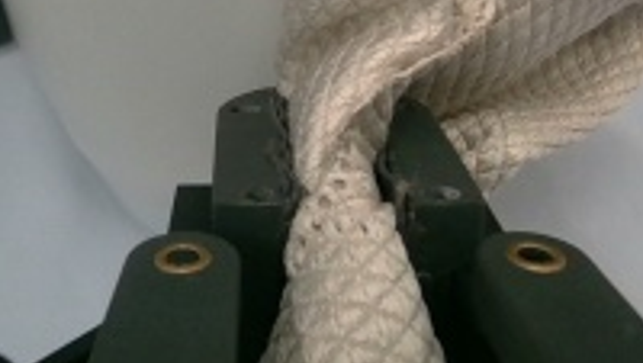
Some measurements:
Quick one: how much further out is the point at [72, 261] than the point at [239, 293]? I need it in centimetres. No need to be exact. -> around 9 centimetres
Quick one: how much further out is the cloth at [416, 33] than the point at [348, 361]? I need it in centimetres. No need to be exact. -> around 2 centimetres
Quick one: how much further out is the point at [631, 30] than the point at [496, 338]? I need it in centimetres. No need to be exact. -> around 5 centimetres
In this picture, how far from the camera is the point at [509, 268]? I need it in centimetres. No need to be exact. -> around 7 centimetres
